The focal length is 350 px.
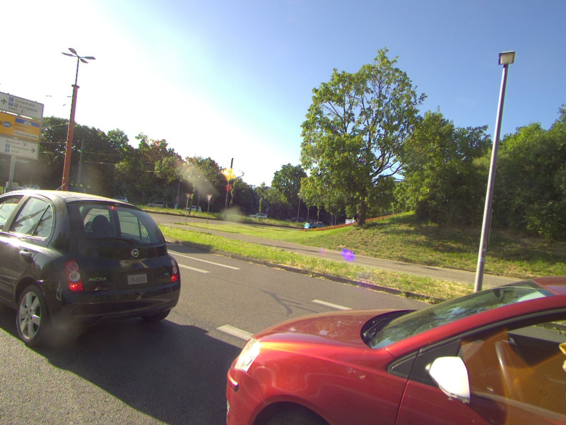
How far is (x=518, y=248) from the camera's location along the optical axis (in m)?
16.8

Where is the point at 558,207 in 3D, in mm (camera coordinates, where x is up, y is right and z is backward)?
(225, 13277, -17234)

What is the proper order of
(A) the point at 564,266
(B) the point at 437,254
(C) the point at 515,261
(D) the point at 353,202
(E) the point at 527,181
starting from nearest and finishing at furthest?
(A) the point at 564,266
(C) the point at 515,261
(B) the point at 437,254
(E) the point at 527,181
(D) the point at 353,202

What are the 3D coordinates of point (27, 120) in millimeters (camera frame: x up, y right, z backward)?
(5149, -14958, -20123)

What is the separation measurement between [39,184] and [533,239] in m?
73.0

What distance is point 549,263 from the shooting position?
15048 millimetres

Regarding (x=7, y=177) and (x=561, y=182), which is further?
(x=7, y=177)

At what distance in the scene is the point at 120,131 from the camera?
2897 inches

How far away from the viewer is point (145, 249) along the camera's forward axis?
13.1 feet

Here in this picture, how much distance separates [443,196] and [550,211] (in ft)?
16.1

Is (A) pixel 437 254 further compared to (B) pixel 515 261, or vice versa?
(A) pixel 437 254

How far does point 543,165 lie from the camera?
1924cm

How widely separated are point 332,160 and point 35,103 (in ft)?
58.2

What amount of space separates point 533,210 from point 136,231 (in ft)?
65.3

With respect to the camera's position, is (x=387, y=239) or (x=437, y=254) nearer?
(x=437, y=254)

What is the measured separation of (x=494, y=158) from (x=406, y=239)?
36.0ft

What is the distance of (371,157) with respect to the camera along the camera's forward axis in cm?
1973

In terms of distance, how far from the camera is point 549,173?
19617 millimetres

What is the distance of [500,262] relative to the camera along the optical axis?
51.5ft

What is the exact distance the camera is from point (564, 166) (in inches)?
763

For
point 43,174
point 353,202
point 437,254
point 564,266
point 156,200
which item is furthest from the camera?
point 156,200

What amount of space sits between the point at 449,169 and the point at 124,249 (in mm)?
20571

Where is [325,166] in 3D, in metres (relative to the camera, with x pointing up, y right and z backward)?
(2.71, 2.63, -21.92)
